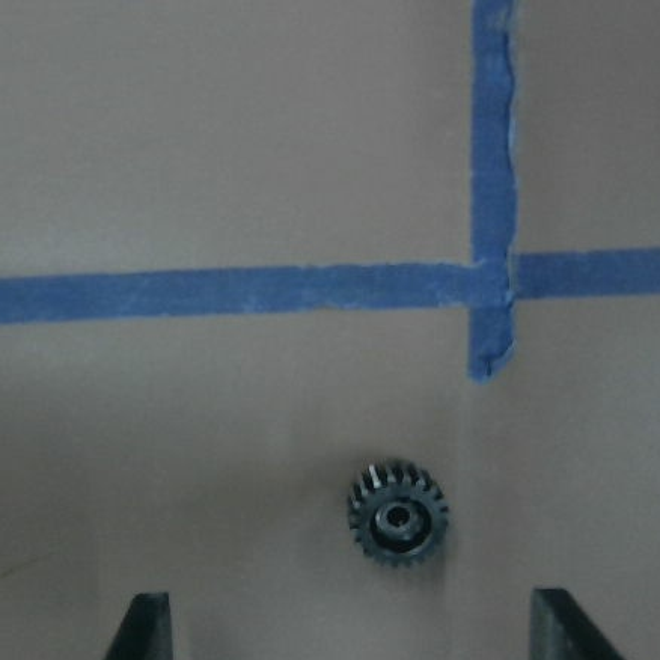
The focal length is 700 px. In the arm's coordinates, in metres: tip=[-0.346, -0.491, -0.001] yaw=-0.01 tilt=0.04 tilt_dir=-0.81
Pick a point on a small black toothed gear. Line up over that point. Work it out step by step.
Small black toothed gear: at (398, 505)
Spot straight below the gripper: (345, 604)
Offset right in the picture ≈ 0.012 m
Offset up in the picture ≈ 0.026 m
Picture right, in the arm's axes = (cos(yaw), sin(yaw)) = (cos(-0.01), sin(-0.01)) = (1.000, -0.010)
Picture up, in the arm's axes = (-sin(yaw), cos(yaw)) = (0.010, 1.000)
Move = offset right · picture right + offset up · picture up = 0.012 · (1.000, -0.010) + 0.026 · (0.010, 1.000) = (0.012, 0.026) m
New position = tip + move = (-0.346, -0.491) + (0.012, 0.026) = (-0.334, -0.465) m
Length of the move = √(0.012² + 0.026²) = 0.029 m
Lined up already (within 0.02 m)? 0.029 ≥ 0.02, so no
